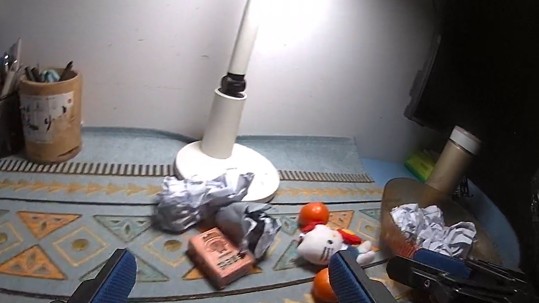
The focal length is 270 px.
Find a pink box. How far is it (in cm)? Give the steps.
Location: (220, 258)
Opposite edges: (199, 233), (239, 278)
Size in the image = √((239 − 199)² + (278 − 233)²) = 60 px
Actual size ≈ 6.1 cm
Distance from the camera = focal length × actual size / size in the image = 270 × 6.1 / 60 = 27.4 cm
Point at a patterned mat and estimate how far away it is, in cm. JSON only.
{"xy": [66, 250], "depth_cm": 23.0}
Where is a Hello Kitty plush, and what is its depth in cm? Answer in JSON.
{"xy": [325, 243], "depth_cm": 28.1}
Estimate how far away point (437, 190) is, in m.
0.397
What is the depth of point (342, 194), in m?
0.450
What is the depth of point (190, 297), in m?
0.229
